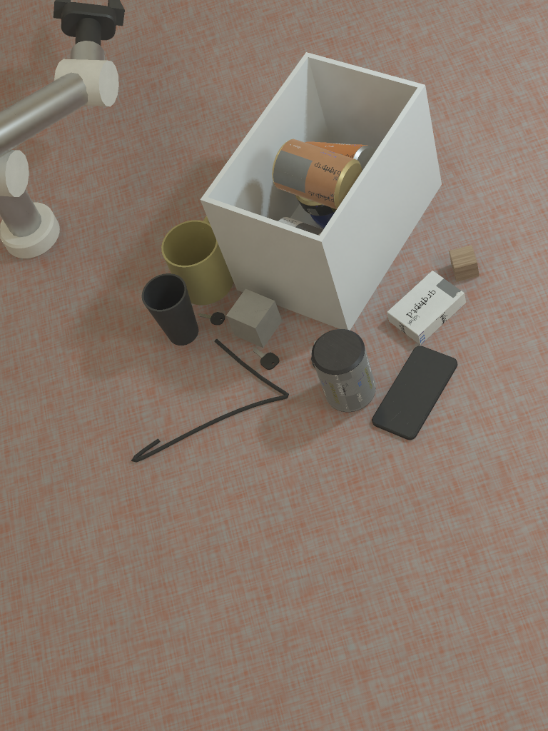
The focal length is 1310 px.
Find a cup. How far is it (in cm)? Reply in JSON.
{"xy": [171, 308], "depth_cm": 189.4}
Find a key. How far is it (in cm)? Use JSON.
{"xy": [267, 359], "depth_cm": 193.7}
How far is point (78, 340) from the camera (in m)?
2.035
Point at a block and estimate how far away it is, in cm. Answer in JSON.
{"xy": [464, 263], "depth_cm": 191.4}
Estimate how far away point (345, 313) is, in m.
1.903
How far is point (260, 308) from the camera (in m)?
1.927
